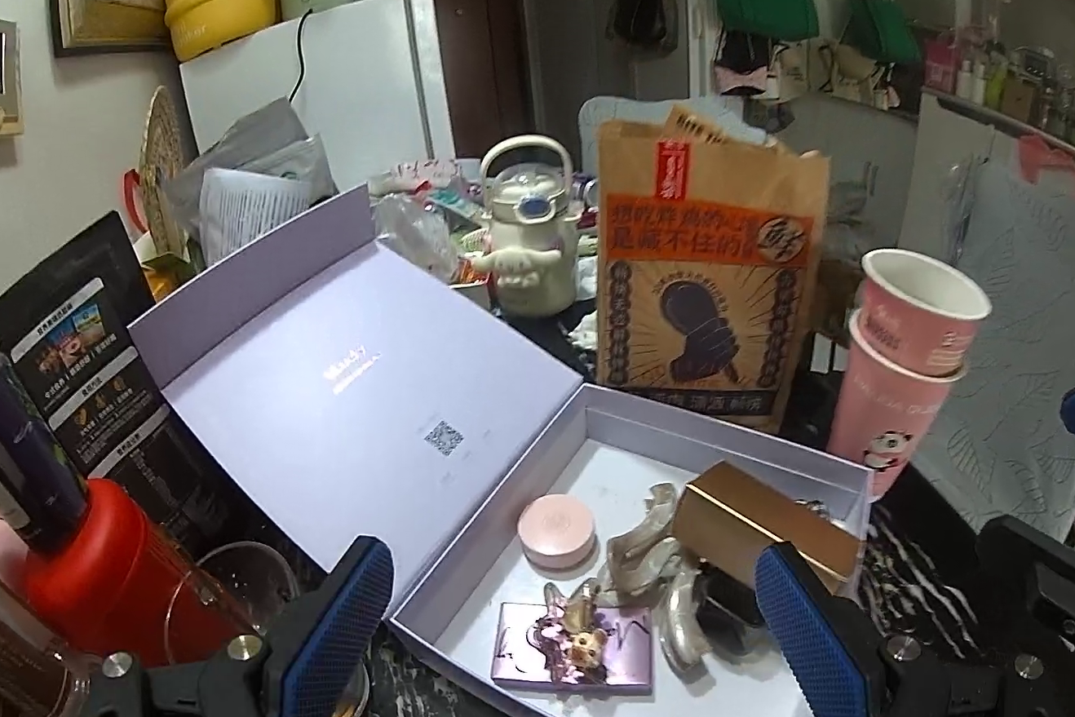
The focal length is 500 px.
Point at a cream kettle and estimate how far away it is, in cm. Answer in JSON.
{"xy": [528, 255], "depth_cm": 48.2}
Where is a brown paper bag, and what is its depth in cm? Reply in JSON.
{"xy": [710, 226], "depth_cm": 29.4}
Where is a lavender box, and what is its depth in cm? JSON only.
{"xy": [360, 399], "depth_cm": 30.6}
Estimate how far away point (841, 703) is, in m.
0.064
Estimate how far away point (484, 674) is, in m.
0.264
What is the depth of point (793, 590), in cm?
9.0
